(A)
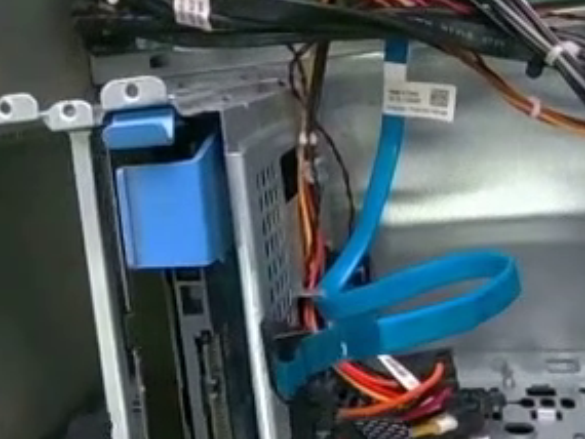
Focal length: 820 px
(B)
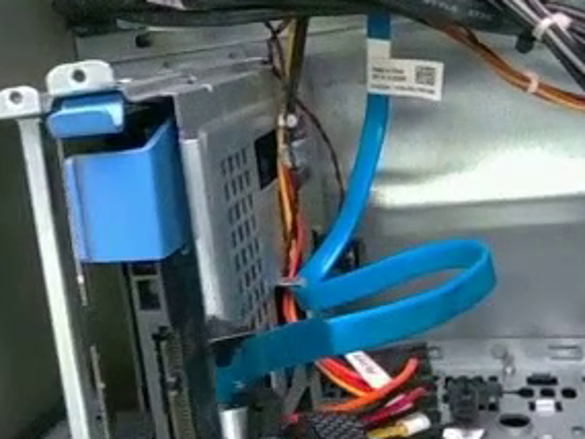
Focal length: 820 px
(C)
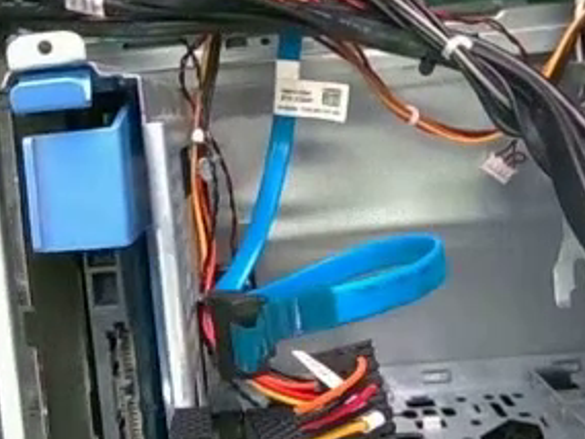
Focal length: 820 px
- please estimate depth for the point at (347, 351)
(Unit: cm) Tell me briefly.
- The camera is 20.9 centimetres from the point at (347, 351).
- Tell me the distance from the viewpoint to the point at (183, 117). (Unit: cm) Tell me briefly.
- Estimated at 24.9 centimetres.
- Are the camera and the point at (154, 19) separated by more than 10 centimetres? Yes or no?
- Yes.
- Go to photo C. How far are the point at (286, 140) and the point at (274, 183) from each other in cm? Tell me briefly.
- It comes to 1.5 centimetres.
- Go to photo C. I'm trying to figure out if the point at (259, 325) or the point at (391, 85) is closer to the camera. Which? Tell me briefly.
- The point at (259, 325) is nearer the lens.
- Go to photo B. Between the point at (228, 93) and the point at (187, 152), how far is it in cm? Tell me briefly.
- Somewhere around 4.0 centimetres.
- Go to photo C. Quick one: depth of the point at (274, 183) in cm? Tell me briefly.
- Roughly 27.4 centimetres from the viewpoint.
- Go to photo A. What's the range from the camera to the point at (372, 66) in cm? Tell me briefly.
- 33.1 centimetres, roughly.
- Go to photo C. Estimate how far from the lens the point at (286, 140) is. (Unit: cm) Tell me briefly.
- It's about 27.6 centimetres away.
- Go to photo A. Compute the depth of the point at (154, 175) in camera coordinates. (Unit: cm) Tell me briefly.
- I'd estimate 19.8 centimetres.
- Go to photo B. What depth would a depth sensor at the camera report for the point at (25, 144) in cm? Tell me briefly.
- It's roughly 19.3 centimetres from the lens.
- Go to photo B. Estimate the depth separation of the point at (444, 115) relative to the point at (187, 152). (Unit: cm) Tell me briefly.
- 12.9 centimetres farther.
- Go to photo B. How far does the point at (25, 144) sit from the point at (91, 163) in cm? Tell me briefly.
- Around 2.0 centimetres.
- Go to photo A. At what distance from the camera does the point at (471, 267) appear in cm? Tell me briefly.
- Roughly 23.0 centimetres.
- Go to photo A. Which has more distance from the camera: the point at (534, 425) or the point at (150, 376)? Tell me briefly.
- Probably the point at (534, 425).
